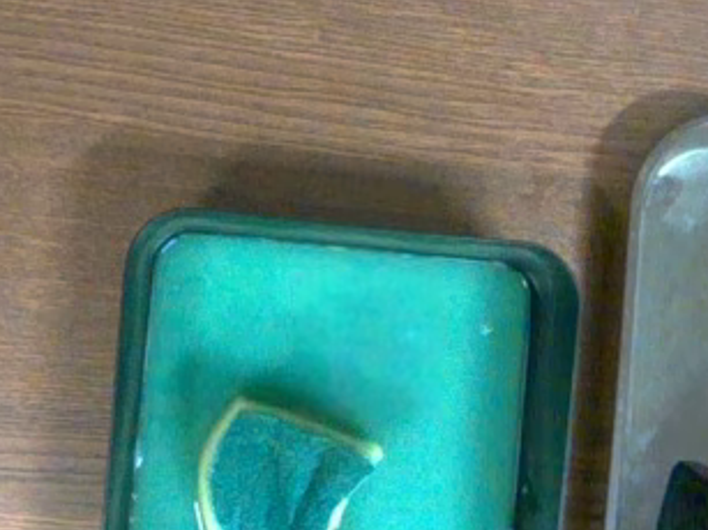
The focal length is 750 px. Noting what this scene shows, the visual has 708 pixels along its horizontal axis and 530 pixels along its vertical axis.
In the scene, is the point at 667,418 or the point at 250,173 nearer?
the point at 250,173

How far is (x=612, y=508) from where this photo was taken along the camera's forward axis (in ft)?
1.186

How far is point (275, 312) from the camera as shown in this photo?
34.1cm

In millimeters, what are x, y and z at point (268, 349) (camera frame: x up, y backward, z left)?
(-38, -340, 39)

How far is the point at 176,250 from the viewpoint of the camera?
33.4cm

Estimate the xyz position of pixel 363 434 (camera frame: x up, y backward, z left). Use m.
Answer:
(-0.077, -0.344, -0.003)

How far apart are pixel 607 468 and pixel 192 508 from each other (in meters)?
0.194

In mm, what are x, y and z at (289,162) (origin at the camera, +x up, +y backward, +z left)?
(48, -349, 31)

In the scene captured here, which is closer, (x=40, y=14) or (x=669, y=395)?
(x=40, y=14)

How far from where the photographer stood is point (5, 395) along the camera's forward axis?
32.6 cm

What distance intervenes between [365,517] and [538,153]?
0.621 ft

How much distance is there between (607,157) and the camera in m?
0.371

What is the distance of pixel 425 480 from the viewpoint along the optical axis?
0.348 metres

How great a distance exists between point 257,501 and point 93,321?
10.9cm

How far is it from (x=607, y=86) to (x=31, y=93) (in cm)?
27.5

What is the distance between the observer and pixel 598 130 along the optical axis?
1.218 ft

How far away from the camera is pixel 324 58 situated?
354 millimetres

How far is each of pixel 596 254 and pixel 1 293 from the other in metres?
0.279

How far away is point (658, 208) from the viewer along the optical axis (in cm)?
37.3

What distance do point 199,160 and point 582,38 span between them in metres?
0.196
